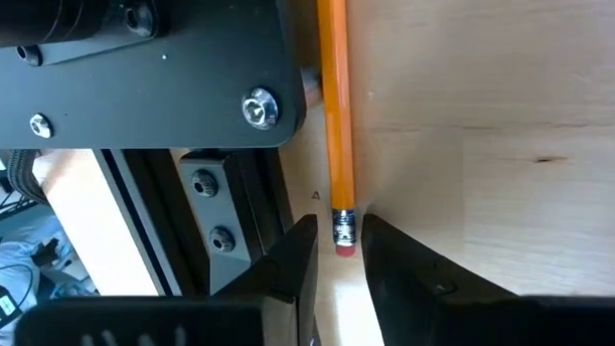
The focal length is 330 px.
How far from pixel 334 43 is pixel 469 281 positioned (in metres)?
0.063

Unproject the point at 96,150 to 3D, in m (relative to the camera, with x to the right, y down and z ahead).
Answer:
(-0.084, -0.009, 0.127)

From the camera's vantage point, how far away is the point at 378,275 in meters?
0.082

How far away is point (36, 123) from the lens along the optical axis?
124 millimetres

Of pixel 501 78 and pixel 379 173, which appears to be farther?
pixel 379 173

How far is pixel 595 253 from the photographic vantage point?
3.26 inches

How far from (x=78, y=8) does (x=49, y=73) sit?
53 millimetres

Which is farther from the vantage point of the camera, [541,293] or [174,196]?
[174,196]

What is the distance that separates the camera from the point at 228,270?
0.107 meters

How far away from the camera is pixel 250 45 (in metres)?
0.072

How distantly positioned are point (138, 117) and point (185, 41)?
32 millimetres

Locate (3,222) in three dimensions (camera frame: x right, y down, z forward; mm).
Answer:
(-1017, 167, 1069)

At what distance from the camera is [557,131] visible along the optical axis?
7.5 centimetres

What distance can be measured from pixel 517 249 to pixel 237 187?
0.269 feet

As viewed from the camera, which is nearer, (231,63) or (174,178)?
(231,63)

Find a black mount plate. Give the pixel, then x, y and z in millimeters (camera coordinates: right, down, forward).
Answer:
(132, 81), at (-50, -26, 92)

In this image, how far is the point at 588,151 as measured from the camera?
74mm

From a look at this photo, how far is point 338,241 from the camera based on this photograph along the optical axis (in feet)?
0.355

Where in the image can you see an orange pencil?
(334,102)
